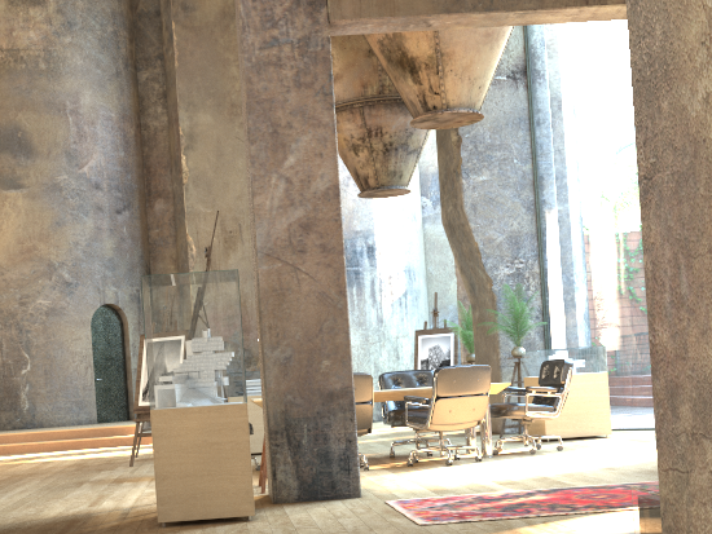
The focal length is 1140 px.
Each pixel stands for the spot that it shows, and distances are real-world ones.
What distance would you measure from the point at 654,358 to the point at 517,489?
6607mm

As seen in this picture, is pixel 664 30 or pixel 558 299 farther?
pixel 558 299

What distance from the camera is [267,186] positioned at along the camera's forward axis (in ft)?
26.1

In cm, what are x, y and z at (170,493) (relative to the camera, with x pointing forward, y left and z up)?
(675, 113, -137)

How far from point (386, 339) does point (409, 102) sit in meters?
9.45

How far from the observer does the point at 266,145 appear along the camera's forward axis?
799 centimetres

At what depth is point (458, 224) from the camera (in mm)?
15213

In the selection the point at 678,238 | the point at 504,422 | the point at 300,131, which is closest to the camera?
the point at 678,238

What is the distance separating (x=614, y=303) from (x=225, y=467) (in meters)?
26.4

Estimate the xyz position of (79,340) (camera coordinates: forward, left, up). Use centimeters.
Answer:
(2107, 520, -138)

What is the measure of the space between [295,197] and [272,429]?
64.0 inches

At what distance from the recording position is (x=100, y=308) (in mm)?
21683

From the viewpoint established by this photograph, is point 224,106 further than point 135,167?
No

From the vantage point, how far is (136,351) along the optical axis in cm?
2205

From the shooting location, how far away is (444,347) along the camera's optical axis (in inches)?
690

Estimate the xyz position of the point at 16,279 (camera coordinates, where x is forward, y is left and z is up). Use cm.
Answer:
(2078, 630, -23)

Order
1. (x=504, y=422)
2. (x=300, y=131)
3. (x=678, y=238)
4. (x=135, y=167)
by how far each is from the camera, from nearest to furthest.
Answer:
(x=678, y=238) → (x=300, y=131) → (x=504, y=422) → (x=135, y=167)

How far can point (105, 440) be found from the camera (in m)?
18.2

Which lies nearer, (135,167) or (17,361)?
(17,361)

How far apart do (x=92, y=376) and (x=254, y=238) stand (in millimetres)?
13982

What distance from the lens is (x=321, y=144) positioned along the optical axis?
26.4 ft

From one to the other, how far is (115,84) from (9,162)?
110 inches

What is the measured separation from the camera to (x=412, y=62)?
12.7 m
